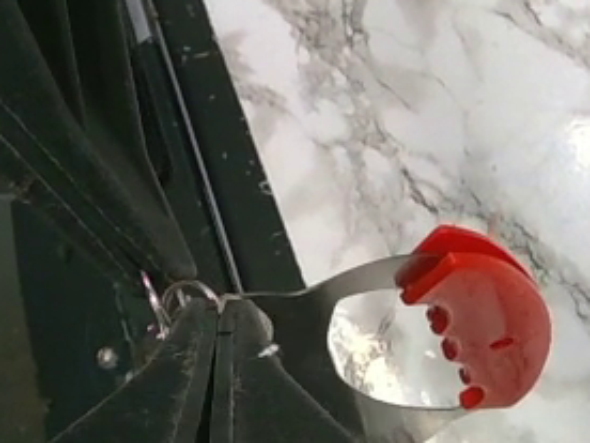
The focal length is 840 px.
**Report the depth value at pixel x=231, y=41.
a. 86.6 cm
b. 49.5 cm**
b.

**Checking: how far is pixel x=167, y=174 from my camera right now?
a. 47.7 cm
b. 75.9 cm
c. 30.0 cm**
a.

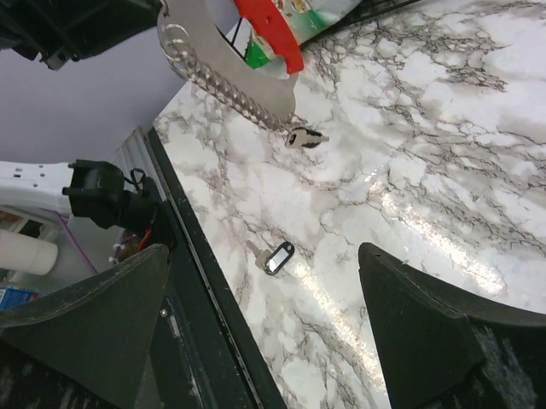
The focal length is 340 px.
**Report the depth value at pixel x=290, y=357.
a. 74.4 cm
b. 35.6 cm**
b.

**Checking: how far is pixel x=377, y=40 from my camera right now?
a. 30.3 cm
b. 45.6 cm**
b.

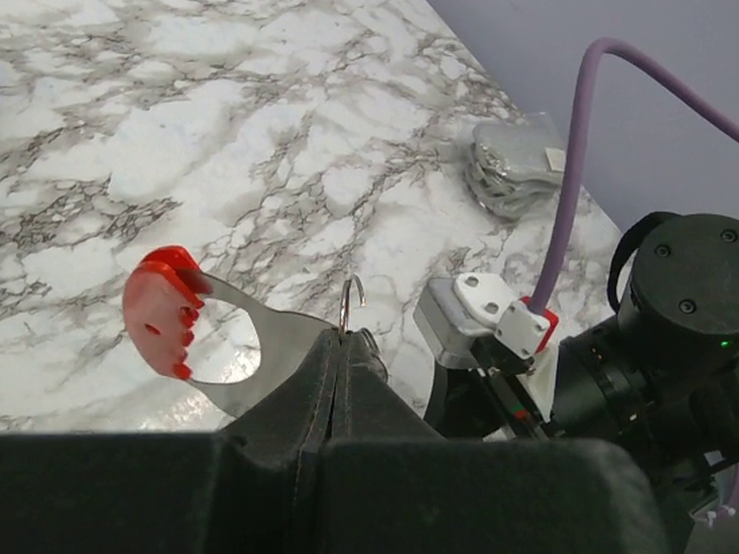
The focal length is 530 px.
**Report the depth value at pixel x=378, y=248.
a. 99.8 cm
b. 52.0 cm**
b.

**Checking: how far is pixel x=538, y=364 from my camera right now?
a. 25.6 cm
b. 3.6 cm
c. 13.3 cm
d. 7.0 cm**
a.

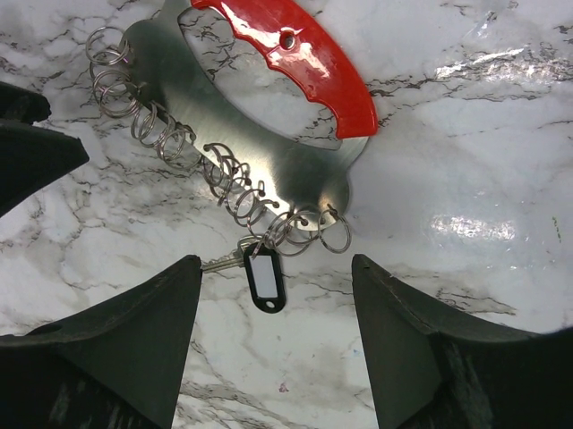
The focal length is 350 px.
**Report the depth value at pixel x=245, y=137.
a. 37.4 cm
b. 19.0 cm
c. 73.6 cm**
b.

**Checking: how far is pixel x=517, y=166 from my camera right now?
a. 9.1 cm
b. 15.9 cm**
b.

